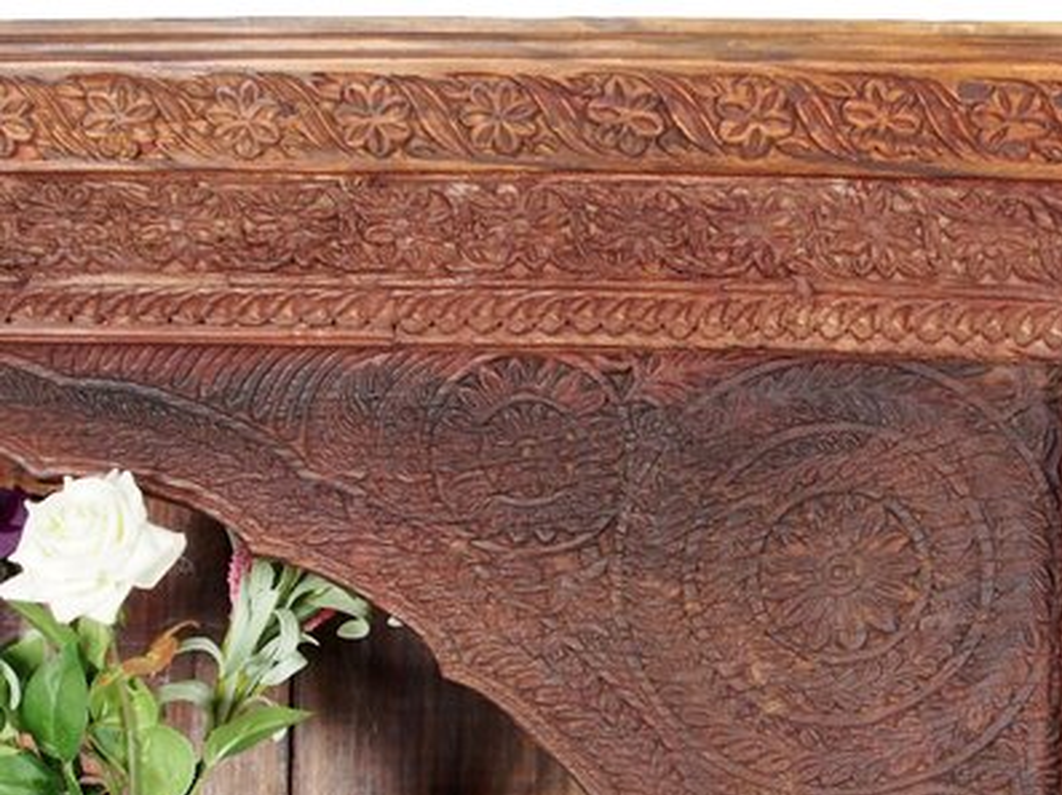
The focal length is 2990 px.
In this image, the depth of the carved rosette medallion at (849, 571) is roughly 1.445 meters.
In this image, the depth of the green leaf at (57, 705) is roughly 1.504 meters.
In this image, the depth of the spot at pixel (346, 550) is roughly 1.434 meters.
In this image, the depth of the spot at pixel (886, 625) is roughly 1.446 meters.
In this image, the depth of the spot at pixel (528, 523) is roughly 1.440 meters.
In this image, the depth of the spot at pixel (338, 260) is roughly 1.428 meters.
